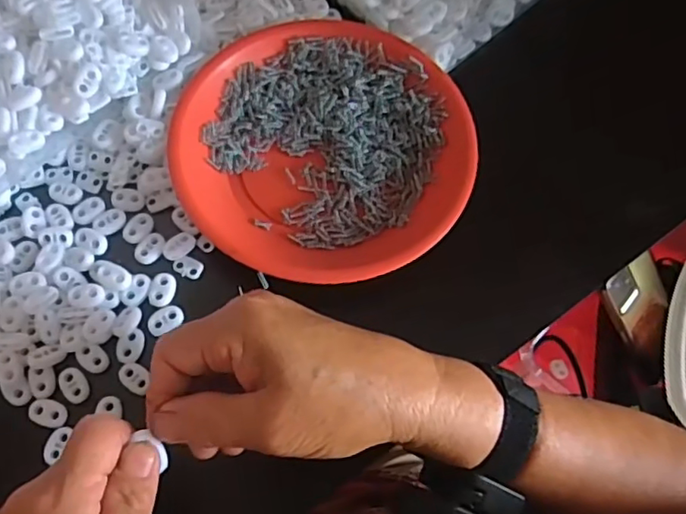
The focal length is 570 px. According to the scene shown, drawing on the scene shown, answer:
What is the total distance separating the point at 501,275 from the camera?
20.73 inches

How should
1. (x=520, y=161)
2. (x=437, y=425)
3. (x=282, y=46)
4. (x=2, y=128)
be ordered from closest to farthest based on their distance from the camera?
(x=437, y=425) < (x=2, y=128) < (x=282, y=46) < (x=520, y=161)

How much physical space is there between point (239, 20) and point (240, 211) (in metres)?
0.149

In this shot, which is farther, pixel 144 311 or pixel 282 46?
pixel 282 46

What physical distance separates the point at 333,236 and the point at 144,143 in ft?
0.458

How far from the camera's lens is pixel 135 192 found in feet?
1.239

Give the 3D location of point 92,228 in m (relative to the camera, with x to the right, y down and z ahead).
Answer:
(-0.164, -0.019, 0.364)

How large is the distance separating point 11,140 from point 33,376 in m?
0.156

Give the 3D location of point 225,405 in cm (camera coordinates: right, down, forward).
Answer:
(-4.9, 6.2, 23.2)

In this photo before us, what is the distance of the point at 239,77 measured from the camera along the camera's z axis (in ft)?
1.336

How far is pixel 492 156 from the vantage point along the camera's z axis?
0.628 metres

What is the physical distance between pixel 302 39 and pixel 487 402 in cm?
28.7

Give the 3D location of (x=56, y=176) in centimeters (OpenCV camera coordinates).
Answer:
(-19.6, -5.5, 38.0)

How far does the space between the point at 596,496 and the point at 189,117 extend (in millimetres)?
322

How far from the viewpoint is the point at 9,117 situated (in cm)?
36.6

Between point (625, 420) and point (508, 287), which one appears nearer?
point (625, 420)

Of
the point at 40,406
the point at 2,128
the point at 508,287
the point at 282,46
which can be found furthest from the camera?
the point at 508,287

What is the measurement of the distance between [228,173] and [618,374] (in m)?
0.521

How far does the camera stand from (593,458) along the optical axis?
0.273m

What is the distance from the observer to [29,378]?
31.9 cm

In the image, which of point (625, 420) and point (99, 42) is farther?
point (99, 42)

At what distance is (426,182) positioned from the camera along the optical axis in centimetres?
39.4

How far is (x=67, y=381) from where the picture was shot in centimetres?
32.3
